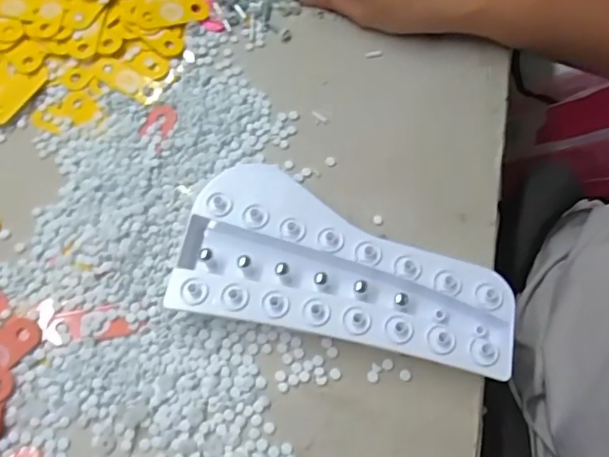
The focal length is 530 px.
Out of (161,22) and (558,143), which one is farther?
(558,143)

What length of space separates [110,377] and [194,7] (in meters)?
0.320

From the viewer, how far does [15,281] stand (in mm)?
388

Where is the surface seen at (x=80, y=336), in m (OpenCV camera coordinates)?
(-0.157, 0.076, 0.368)

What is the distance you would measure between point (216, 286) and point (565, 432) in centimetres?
25.5

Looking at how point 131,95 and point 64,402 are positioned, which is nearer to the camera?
point 64,402

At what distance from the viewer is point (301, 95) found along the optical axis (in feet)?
1.470

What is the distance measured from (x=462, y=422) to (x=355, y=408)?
0.071 m

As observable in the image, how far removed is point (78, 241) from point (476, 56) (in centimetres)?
35.8

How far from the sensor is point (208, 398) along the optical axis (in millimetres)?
360

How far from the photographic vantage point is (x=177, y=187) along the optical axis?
1.356ft

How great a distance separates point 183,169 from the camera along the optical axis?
41.8 cm

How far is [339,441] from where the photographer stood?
1.157 ft

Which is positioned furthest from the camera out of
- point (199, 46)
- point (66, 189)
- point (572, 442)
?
point (199, 46)

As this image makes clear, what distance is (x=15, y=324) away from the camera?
36.7cm

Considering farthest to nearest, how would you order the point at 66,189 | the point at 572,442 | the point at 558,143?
the point at 558,143, the point at 66,189, the point at 572,442

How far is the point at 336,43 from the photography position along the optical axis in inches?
18.50

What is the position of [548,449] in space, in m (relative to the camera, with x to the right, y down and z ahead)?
(0.182, 0.165, 0.400)

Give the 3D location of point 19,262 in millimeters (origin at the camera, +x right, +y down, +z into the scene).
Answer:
(-215, 25, 395)

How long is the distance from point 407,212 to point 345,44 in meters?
0.165

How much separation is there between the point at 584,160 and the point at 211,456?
0.530 metres

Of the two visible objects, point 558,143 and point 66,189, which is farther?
point 558,143

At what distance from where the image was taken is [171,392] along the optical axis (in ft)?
1.178
